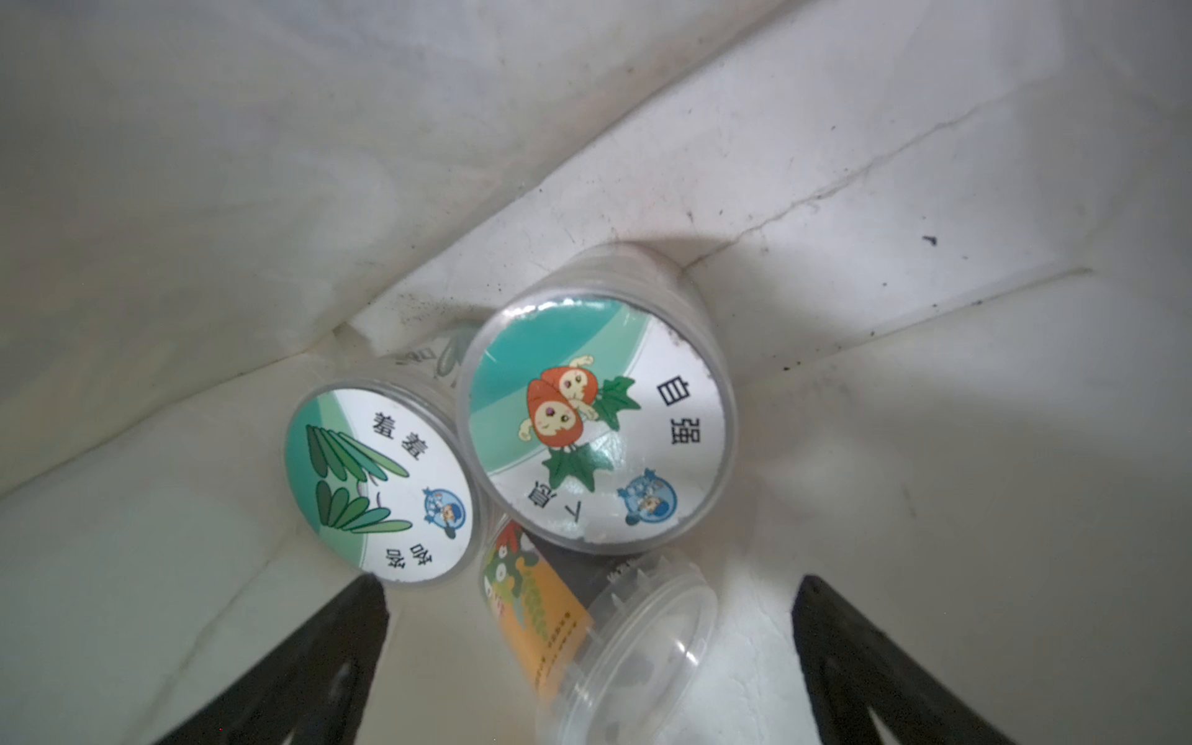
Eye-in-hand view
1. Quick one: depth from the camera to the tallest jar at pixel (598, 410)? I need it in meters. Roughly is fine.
around 0.12m
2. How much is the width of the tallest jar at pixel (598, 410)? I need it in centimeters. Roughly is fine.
around 8cm
